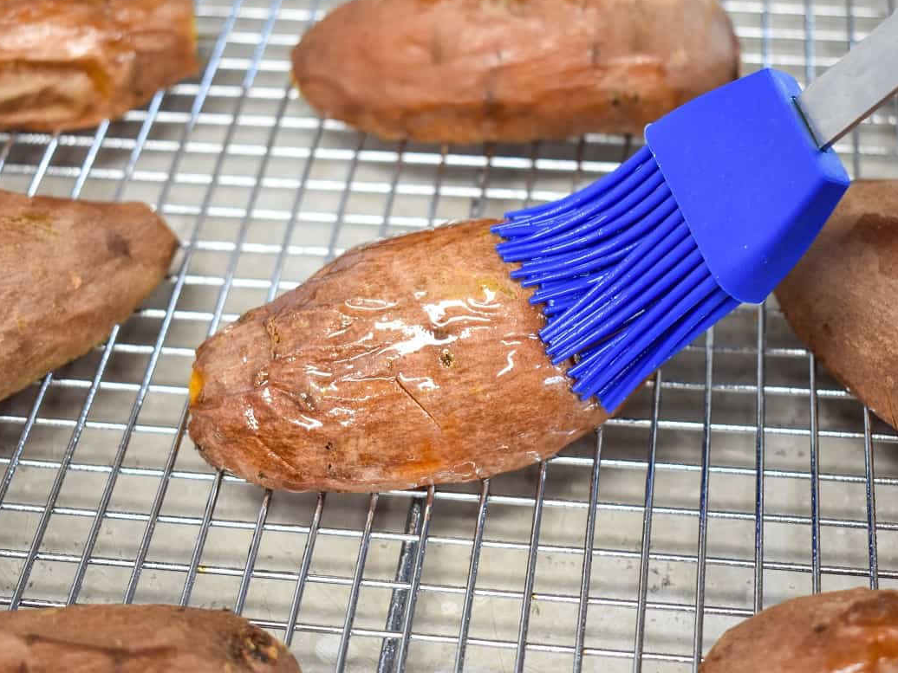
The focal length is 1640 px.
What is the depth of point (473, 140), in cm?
48.5
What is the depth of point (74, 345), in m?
0.43
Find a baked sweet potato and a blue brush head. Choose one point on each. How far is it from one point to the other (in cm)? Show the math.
Baked sweet potato: at (386, 372), depth ≈ 38.7 cm
Blue brush head: at (675, 235), depth ≈ 38.7 cm
Offset across the image ≈ 7.6 cm
Depth offset = 38.7 - 38.7 = 0.0 cm
Distance = √(offset across the image² + depth offset²) = √(7.6² + 0.0²) = 7.6 cm
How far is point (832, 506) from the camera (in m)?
0.42
